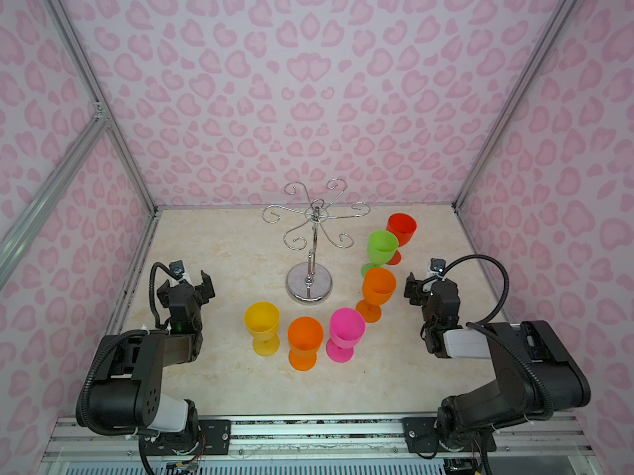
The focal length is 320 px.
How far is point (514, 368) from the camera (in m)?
0.460
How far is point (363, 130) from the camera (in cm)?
103.1
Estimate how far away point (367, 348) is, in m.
0.886
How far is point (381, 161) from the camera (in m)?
1.119
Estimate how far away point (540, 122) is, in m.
0.876
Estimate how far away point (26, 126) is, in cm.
70.1
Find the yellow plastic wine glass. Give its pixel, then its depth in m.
(263, 320), 0.826 m
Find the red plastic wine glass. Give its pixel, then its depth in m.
(404, 225), 0.957 m
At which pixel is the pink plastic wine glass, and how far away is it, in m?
(347, 329), 0.785 m
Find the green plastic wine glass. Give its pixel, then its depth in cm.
(383, 245), 96.8 cm
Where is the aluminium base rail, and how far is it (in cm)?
(343, 440), 75.2 cm
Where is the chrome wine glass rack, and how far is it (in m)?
(310, 282), 0.998 m
